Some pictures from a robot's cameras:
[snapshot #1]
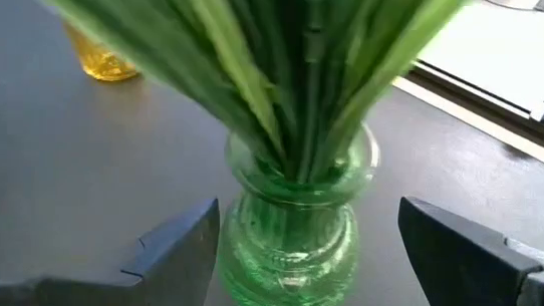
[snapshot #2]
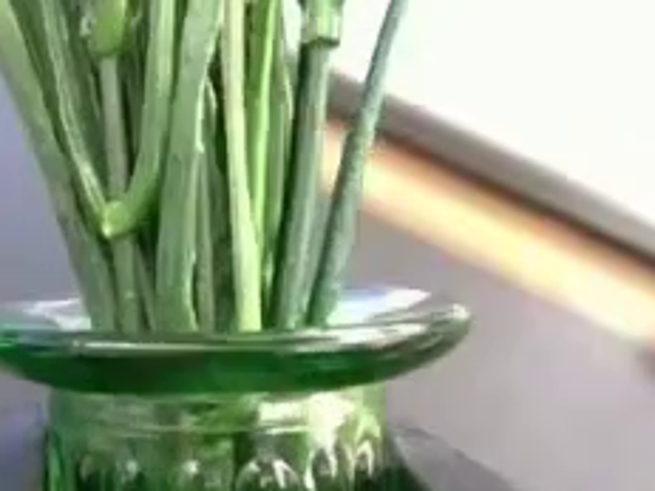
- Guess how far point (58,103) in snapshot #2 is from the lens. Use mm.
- 82 mm
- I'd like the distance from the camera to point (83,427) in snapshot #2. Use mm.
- 80 mm
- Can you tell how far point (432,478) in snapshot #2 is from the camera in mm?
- 87 mm
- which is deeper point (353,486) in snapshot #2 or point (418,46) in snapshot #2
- Point (418,46) in snapshot #2
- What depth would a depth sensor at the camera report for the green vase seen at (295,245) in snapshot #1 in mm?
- 131 mm
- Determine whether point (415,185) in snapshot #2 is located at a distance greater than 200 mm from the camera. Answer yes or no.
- Yes
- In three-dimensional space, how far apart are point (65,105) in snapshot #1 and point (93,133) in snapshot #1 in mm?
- 49 mm
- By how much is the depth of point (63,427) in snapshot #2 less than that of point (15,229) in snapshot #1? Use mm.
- 154 mm
